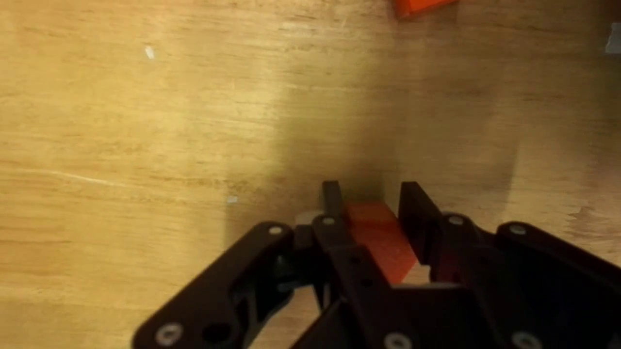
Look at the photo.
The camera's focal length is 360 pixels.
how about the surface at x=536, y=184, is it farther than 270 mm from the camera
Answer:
no
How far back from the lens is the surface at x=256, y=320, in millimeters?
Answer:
Maybe 104 mm.
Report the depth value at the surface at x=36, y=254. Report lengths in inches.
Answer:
7.3 in or so.
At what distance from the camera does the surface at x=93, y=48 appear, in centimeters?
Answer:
Approximately 16.0 cm.
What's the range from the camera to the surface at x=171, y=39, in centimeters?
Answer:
Depth: 15.9 cm.
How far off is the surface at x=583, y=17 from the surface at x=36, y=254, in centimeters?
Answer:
Looks like 28.7 cm.
